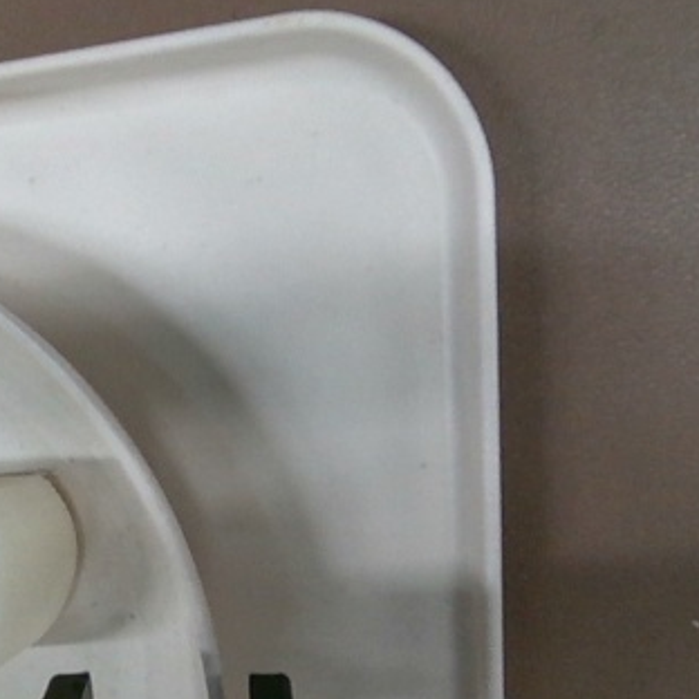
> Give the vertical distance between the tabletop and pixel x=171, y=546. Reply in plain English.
Its height is 1.8 cm.
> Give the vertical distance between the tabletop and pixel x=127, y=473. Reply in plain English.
It's 1.7 cm up.
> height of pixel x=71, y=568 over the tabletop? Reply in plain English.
It's 1.5 cm up.
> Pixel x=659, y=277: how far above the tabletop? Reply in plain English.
Its height is 0.0 cm.
